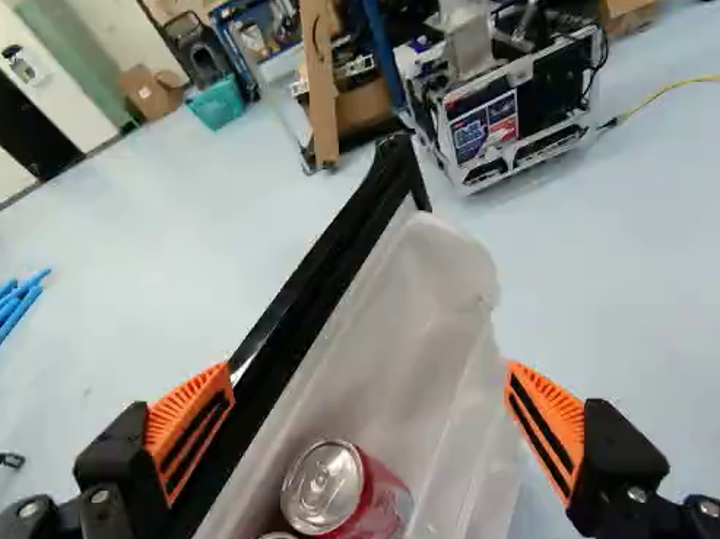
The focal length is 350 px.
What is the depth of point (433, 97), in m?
1.179
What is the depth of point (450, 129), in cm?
123.8
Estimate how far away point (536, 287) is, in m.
1.104
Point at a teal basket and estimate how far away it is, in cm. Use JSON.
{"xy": [219, 104], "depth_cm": 362.6}
